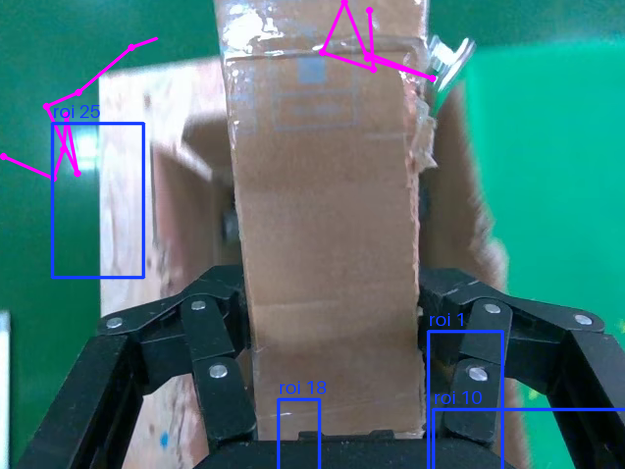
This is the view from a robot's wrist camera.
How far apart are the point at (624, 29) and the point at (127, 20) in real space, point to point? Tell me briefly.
The distance is about 66.1 cm.
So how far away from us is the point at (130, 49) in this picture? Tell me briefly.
It's 60.3 cm away.
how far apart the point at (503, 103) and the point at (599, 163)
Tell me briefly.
Close to 13.1 cm.
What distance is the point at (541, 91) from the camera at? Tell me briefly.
I'd say 52.3 cm.
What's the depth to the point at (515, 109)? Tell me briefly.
52.4 cm, roughly.
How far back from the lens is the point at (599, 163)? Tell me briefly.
Roughly 51.5 cm.
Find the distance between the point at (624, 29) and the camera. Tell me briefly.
Approximately 55.0 cm.
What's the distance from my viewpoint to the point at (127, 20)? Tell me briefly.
60.4 cm or so.
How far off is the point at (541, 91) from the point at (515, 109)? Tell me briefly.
Just about 3.6 cm.
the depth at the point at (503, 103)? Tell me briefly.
Around 52.6 cm.
